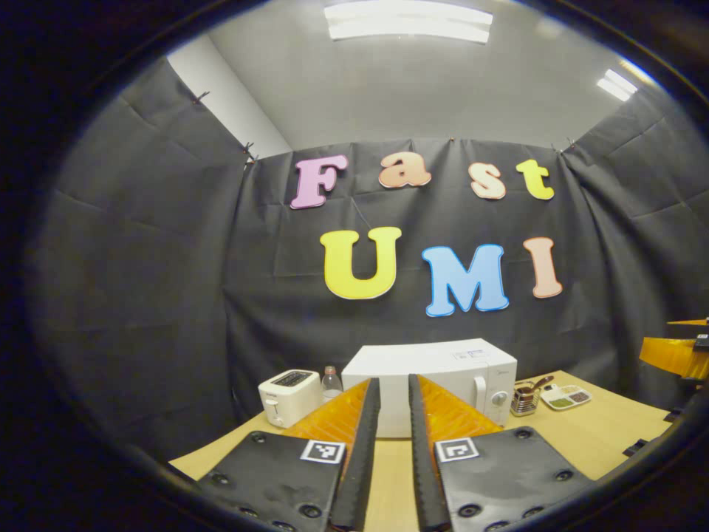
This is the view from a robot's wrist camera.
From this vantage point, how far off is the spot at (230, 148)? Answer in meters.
Its depth is about 1.083m.

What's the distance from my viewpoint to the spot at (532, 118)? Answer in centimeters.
About 134.2cm from the camera.

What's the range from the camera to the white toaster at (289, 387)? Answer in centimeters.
I'd estimate 61.6cm.

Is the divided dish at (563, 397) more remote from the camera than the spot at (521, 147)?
No.

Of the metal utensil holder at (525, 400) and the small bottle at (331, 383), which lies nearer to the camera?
The metal utensil holder.

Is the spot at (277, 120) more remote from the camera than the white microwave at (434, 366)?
Yes.

